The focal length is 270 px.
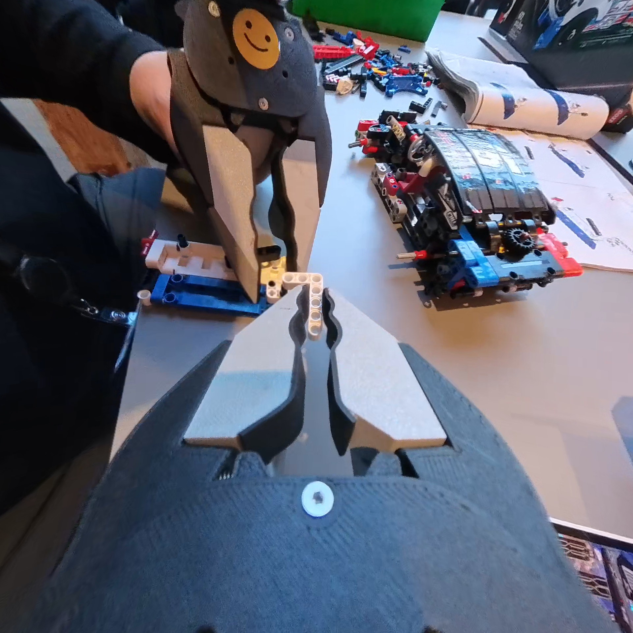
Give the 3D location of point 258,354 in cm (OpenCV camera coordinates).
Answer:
(-1.9, 1.3, 9.0)

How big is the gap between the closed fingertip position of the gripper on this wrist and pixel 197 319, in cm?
8.6

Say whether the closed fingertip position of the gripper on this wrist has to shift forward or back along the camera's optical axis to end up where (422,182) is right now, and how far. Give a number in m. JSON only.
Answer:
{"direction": "forward", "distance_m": 0.079}

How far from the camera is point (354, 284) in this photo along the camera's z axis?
0.21 meters

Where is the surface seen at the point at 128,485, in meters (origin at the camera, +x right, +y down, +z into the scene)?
(-0.039, 0.035, 0.055)

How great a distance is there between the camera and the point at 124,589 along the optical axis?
0.04m

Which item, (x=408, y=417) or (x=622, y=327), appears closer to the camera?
(x=408, y=417)

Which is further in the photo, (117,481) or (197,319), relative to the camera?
(197,319)

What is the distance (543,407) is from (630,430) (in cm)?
6.3

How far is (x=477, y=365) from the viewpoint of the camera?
0.19m

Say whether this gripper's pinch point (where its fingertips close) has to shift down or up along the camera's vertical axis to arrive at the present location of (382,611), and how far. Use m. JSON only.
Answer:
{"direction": "down", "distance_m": 0.056}

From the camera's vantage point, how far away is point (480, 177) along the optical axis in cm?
19.1

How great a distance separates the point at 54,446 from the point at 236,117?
254 millimetres

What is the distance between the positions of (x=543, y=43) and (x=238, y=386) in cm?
85.7

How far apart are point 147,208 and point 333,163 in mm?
234

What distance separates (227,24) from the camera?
13.5 cm

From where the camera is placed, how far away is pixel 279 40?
148 mm

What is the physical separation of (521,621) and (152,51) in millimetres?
308

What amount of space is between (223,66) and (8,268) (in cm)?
17.0

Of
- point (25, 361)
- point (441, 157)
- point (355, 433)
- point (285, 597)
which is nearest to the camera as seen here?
point (285, 597)

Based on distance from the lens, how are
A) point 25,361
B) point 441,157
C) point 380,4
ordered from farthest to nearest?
point 380,4
point 441,157
point 25,361

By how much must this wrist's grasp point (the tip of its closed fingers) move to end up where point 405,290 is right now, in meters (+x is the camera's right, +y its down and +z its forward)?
(0.073, -0.007, 0.064)

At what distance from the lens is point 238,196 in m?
0.15

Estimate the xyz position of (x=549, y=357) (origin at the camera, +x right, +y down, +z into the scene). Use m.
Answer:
(0.179, 0.032, 0.204)

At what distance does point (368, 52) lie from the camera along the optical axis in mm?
429

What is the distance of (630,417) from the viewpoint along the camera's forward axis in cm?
18.9

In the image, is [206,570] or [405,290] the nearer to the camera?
[206,570]
